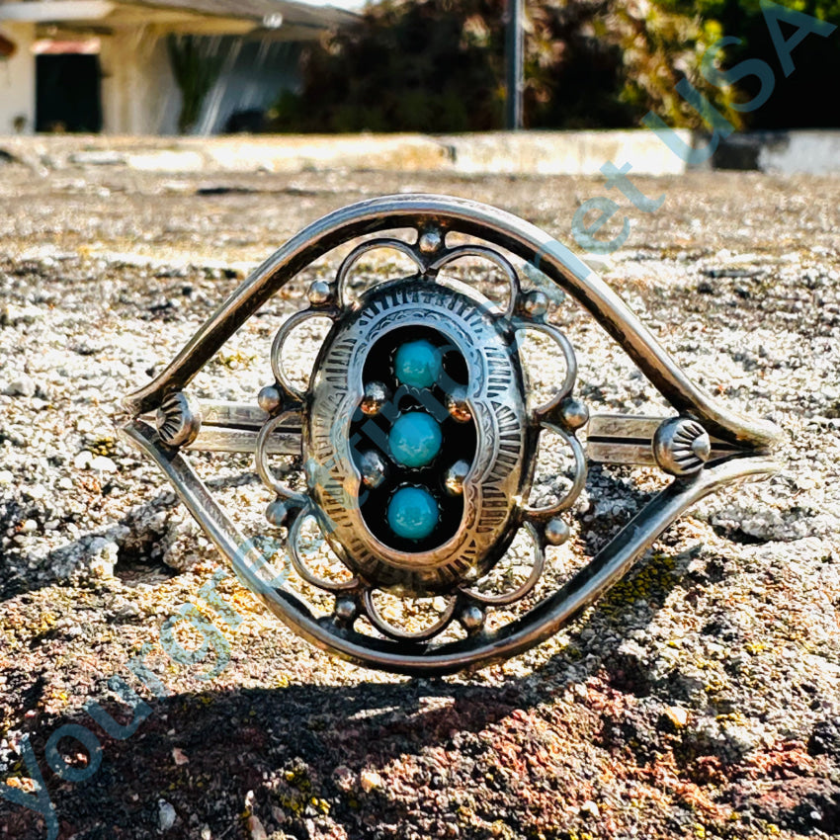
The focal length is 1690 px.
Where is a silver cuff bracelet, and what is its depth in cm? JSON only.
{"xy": [429, 442], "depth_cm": 15.2}
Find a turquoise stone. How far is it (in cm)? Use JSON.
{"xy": [415, 439], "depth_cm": 15.1}
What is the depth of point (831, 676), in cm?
15.5
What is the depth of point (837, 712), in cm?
15.1
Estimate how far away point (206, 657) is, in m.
0.162
